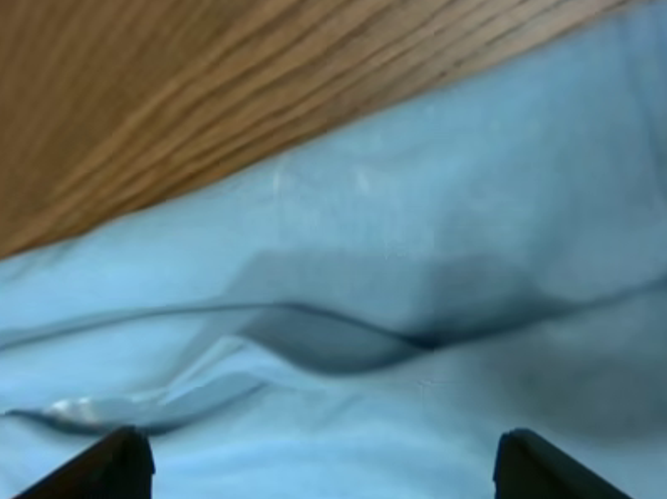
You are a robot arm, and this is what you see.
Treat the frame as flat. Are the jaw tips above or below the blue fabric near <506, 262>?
below
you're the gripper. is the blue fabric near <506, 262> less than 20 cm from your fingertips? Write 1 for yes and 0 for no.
1
